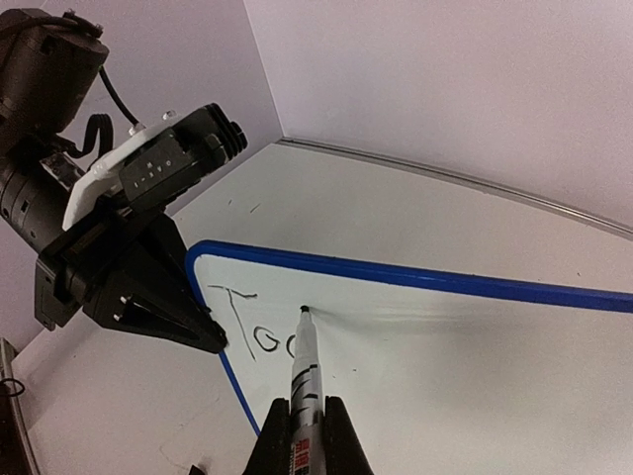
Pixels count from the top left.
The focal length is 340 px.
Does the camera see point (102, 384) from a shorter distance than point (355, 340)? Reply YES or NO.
NO.
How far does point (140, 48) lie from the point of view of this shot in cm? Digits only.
47.7
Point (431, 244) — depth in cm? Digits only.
41.5
